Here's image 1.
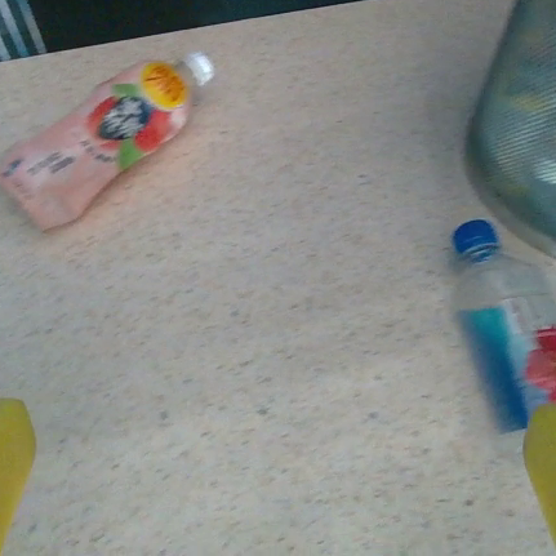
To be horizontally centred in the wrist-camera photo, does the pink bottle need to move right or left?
Right.
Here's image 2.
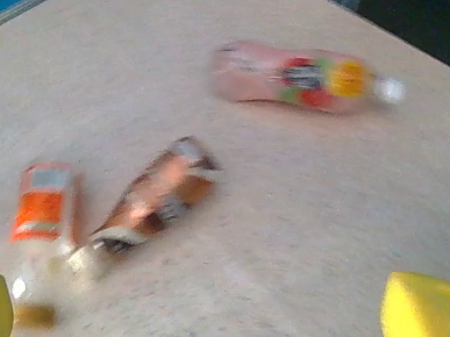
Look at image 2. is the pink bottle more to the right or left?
Right.
